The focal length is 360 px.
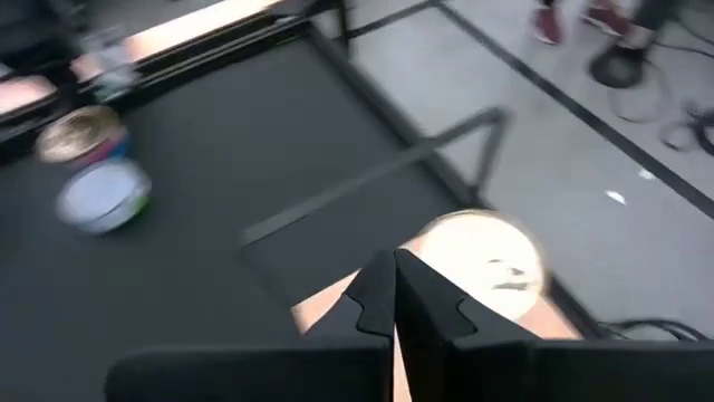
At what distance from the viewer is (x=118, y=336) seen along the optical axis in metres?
0.368

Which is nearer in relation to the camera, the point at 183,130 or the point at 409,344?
the point at 409,344

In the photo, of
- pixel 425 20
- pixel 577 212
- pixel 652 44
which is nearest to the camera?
pixel 577 212

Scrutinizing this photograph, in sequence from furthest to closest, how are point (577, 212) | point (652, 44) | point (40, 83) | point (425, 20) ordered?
point (425, 20) > point (652, 44) > point (577, 212) > point (40, 83)

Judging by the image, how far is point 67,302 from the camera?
0.391 m

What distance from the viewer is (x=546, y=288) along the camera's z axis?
0.327m

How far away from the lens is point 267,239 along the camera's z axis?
16.29 inches

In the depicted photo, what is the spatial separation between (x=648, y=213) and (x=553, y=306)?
1.312 meters

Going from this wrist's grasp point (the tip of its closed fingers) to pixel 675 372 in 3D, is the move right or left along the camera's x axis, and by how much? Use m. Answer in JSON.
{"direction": "right", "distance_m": 0.020}

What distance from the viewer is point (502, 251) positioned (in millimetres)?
256

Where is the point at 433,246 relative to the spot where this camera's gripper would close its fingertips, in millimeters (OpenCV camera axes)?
(43, 13, 153)

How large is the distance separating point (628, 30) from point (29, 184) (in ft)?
6.650

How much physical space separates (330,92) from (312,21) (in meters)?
0.154

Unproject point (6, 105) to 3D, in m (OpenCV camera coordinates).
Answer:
(-0.540, -0.149, 0.549)

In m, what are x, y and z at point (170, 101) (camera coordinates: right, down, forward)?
(-0.288, -0.155, 0.547)

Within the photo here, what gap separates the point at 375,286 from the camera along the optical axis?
0.078 m

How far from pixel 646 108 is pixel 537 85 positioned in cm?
45.3

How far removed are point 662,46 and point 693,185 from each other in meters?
0.836

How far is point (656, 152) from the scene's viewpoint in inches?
56.02

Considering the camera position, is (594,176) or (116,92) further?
(594,176)

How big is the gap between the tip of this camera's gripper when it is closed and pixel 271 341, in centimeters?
28.9

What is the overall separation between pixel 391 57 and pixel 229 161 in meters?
1.588

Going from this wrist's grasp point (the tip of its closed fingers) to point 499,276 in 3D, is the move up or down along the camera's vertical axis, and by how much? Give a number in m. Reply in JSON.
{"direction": "down", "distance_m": 0.032}

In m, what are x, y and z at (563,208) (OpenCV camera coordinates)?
(0.757, 0.019, 1.330)

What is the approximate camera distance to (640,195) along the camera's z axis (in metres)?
1.329

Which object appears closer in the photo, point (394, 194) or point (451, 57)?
point (394, 194)

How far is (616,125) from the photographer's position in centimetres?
151.1
